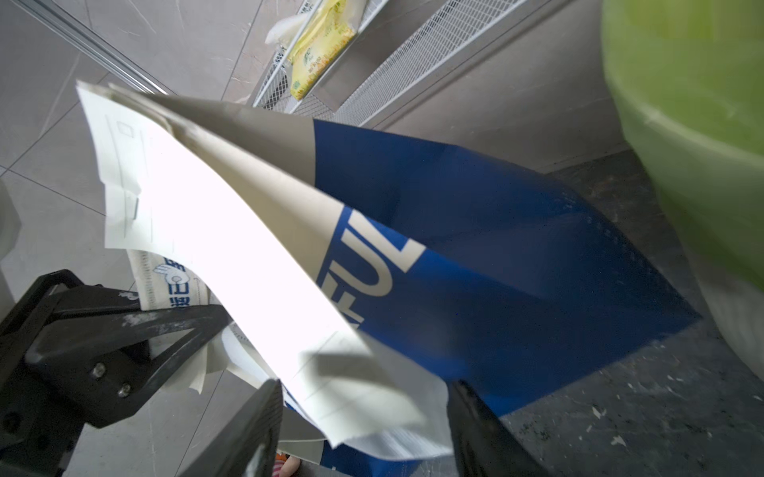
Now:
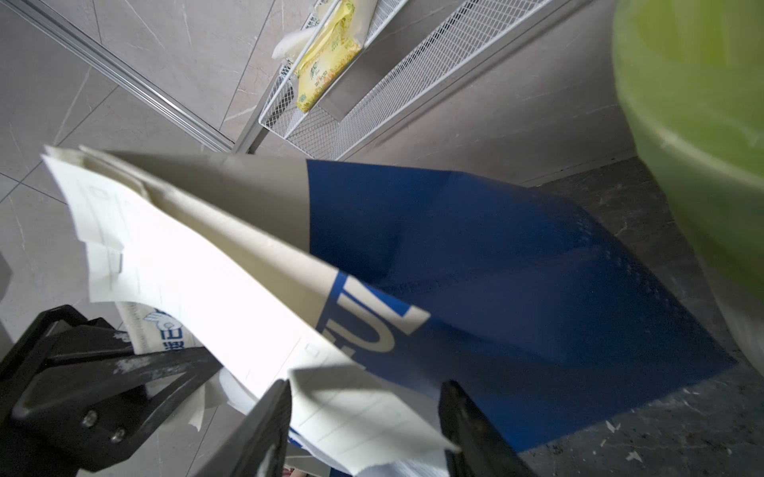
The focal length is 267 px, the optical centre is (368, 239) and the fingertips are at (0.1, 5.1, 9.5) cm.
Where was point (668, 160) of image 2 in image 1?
[651, 137]
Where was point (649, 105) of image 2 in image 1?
[634, 84]
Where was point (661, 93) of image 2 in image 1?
[646, 71]
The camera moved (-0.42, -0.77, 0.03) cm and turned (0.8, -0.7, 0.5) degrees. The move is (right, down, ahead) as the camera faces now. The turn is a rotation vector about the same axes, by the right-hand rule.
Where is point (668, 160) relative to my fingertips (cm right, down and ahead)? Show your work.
In image 1: (651, 137)
Lens distortion: small, but non-square pixels can throw off triangulation
Estimated depth ≈ 9.8 cm
Right of the camera ≈ 11.1 cm
Down from the camera ≈ -2.7 cm
Offset = (right, down, depth) - fingertips = (11.1, -2.7, 9.8) - (0.1, 5.1, 9.5) = (11.0, -7.8, 0.3) cm
Between the fingers? no
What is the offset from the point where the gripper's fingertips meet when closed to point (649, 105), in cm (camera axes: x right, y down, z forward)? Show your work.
In image 1: (634, 84)
Lens distortion: small
Corrected for the turn = (634, 84) rotated by (-0.8, 0.7, -0.5) degrees = (637, 85)
Shift in y = 85 - 105 = -20 px
Pixels from centre = 85 - 239 = -154 px
Depth = (focal length * move down - pixels from centre * move ahead) / shift = (267 * (-0.77) - (-154) * 0.03) / (-20) = (-205.59 - (-4.62)) / (-20) = -200.97 / (-20) = 10.0 cm
Right of the camera ≈ 10.6 cm
Down from the camera ≈ -4.7 cm
Offset = (right, down, depth) - fingertips = (10.6, -4.7, 10.0) - (0.1, 5.1, 9.5) = (10.5, -9.8, 0.5) cm
Between the fingers? no
